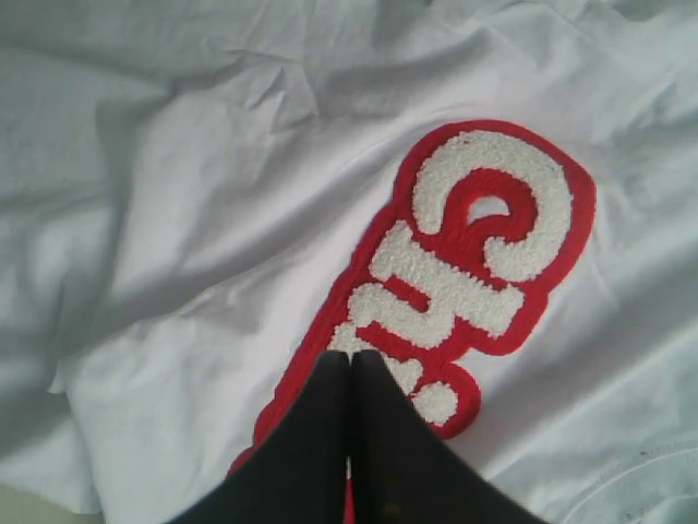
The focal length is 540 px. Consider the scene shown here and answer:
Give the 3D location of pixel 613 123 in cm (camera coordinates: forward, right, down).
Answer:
(24.3, 11.9, -5.2)

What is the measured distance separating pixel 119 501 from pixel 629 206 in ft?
0.891

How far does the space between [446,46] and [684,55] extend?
4.08 inches

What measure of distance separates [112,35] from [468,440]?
0.270 m

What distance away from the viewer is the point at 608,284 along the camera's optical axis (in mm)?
241

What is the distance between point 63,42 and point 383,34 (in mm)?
173

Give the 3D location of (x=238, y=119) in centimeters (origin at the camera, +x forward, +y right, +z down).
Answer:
(25.9, -5.2, -5.8)

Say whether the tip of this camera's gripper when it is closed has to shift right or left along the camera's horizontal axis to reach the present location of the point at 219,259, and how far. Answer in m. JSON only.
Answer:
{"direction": "left", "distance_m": 0.059}

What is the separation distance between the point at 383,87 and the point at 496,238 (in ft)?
0.302

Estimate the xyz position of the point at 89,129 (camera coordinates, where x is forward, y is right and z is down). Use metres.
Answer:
(0.276, -0.131, -0.056)

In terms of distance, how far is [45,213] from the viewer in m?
0.273

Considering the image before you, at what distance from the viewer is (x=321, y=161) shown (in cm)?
25.3

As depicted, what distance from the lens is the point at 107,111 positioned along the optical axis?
275 mm

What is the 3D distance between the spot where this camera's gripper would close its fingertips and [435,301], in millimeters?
137

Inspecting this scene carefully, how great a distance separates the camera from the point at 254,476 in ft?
0.231

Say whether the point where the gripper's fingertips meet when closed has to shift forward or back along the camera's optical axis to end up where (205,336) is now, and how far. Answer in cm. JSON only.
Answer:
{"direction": "forward", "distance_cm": 12.6}

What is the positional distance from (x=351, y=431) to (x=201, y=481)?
0.190 metres

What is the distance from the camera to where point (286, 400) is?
254 mm

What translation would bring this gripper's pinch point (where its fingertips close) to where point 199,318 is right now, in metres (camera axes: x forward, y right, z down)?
(0.127, -0.067, 0.004)

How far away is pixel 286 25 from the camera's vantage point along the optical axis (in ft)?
0.894

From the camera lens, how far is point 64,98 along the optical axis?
11.24 inches

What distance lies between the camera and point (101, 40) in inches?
11.21
